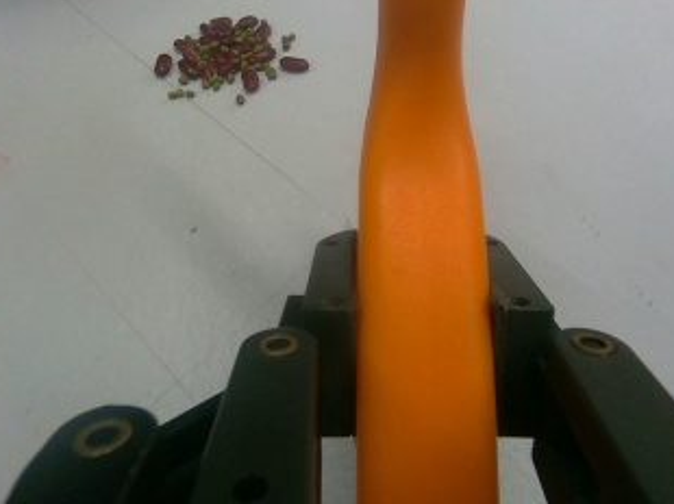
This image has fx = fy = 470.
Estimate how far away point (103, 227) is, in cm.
21.2
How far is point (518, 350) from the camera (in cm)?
7.7
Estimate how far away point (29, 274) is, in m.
0.20
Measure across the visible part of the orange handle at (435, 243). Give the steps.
Real span ≈ 2.3 cm
Edges: (359, 243), (483, 243)
Span in pixels = 483 - 359 = 124 px
